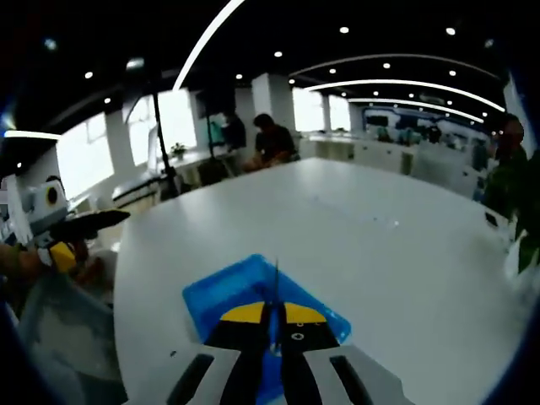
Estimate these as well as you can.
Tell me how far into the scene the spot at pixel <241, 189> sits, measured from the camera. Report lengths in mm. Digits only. 698
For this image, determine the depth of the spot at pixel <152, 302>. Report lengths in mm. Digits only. 231
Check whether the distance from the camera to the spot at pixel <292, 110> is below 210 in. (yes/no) Yes
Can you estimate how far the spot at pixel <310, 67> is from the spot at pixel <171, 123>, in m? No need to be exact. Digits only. 3.32
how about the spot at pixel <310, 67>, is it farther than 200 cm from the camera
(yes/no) Yes
